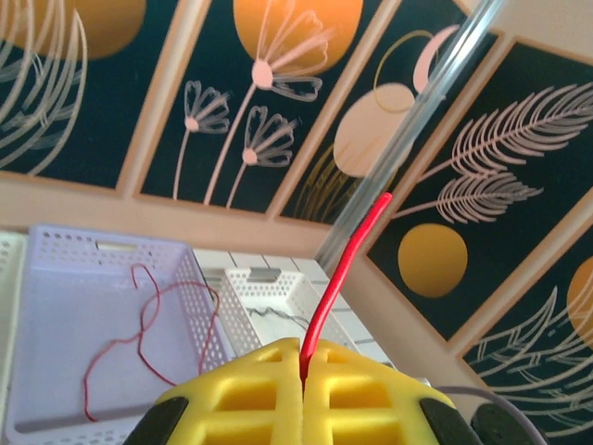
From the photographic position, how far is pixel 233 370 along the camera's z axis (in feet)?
0.242

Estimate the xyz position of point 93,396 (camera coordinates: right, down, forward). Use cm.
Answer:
(-25.9, 22.1, 46.7)

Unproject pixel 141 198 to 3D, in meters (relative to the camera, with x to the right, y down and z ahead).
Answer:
(-0.298, -0.050, 0.710)

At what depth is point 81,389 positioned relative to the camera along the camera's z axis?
466mm

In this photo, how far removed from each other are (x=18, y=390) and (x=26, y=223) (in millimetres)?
313

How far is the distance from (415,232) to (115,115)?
709 mm

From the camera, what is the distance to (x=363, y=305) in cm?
100.9

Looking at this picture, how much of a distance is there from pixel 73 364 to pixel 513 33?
3.365 feet

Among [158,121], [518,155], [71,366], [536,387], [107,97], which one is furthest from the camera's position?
[518,155]

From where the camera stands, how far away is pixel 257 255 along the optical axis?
37.57 inches

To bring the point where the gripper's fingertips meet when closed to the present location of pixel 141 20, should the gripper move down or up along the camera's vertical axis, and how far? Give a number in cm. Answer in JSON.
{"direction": "up", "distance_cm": 33.3}

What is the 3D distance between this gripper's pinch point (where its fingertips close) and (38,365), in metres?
0.517

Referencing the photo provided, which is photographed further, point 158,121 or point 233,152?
point 233,152

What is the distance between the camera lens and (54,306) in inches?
21.36

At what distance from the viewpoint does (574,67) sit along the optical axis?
0.700m

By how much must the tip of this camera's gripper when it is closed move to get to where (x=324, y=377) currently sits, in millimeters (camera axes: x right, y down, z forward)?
(4, -4, -22)

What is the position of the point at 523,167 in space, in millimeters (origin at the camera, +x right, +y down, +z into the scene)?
(473, -118, 752)

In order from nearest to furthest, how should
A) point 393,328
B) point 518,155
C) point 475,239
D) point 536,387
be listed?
point 536,387, point 518,155, point 475,239, point 393,328

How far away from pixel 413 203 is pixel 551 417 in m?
0.517

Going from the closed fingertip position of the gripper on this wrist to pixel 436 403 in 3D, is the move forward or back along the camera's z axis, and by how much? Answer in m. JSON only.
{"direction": "back", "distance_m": 0.031}

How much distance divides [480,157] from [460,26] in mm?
308

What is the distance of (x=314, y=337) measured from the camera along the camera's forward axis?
0.084 meters

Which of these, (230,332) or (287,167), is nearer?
(230,332)

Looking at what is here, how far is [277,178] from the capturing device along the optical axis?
85.5cm

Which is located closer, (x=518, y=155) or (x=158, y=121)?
(x=158, y=121)

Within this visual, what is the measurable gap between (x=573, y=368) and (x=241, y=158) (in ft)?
2.439

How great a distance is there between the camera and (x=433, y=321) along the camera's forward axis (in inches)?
33.92
